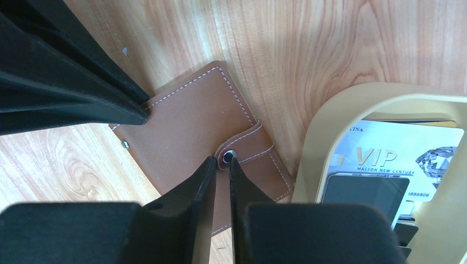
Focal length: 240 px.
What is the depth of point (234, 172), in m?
0.11
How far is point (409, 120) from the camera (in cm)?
14.4
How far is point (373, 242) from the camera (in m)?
0.03
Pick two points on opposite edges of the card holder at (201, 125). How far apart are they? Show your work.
Physical size ≈ 8.5 cm
Edges: (155, 188), (260, 121)
Apparent size = √((260 − 155)² + (188 − 121)²) = 125 px
